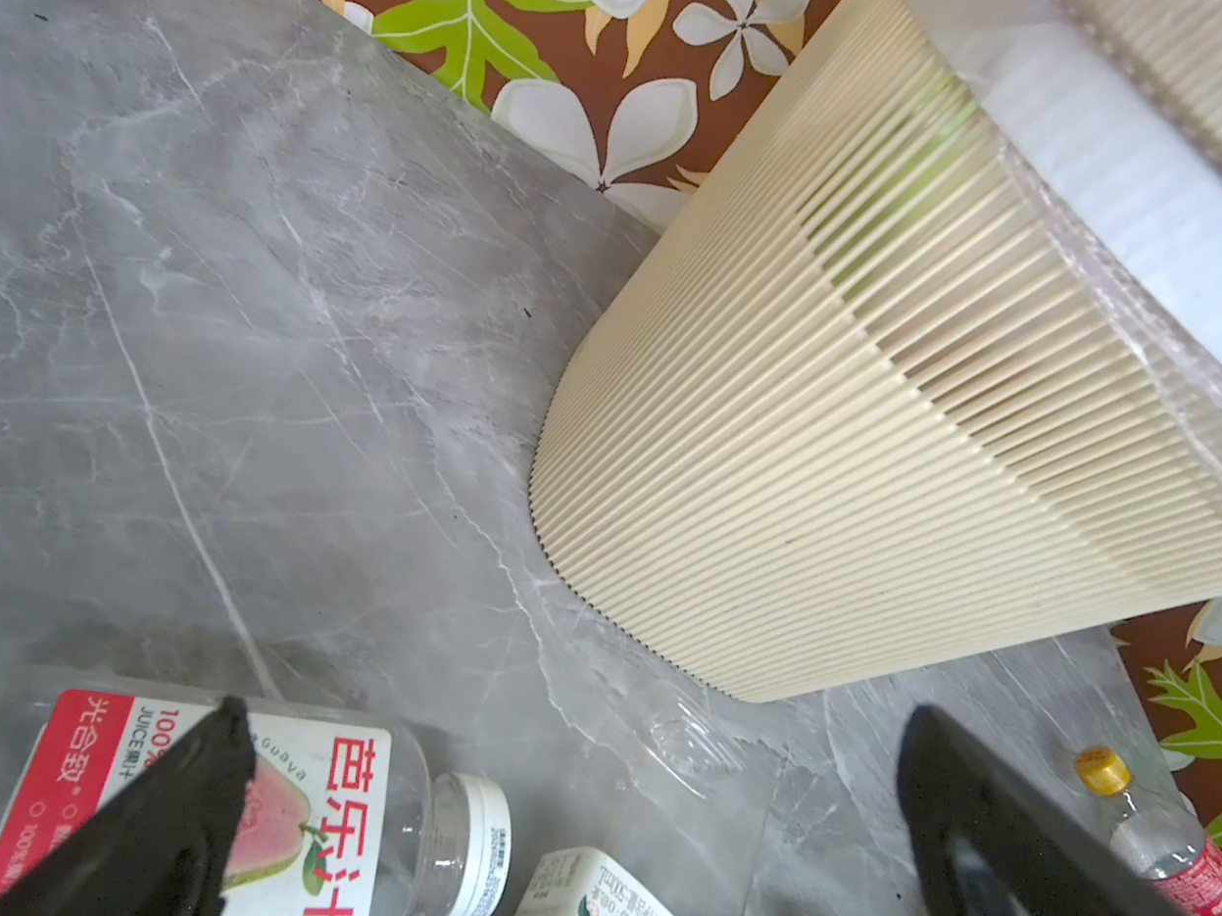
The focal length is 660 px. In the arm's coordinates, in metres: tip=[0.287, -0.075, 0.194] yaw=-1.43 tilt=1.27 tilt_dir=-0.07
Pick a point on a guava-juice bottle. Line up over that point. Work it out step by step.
Guava-juice bottle: pixel (336, 805)
Spot straight below the gripper: (286, 871)
Offset right in the image ≈ 0.010 m
Offset up in the image ≈ 0.016 m
Image right, in the arm's axes = (cos(yaw), sin(yaw)) = (cos(-1.43), sin(-1.43)) = (0.140, -0.990)
Image up, in the arm's axes = (-sin(yaw), cos(yaw)) = (0.990, 0.140)
Move = offset right × image right + offset up × image up = 0.010 × (0.140, -0.990) + 0.016 × (0.990, 0.140) = (0.017, -0.008) m
Goal = tip + move = (0.287, -0.075) + (0.017, -0.008) = (0.304, -0.083) m
Length of the move = √(0.017² + (-0.008)²) = 0.019 m
Lined up to begin with (within 0.02 m)? 0.019 < 0.02, so yes
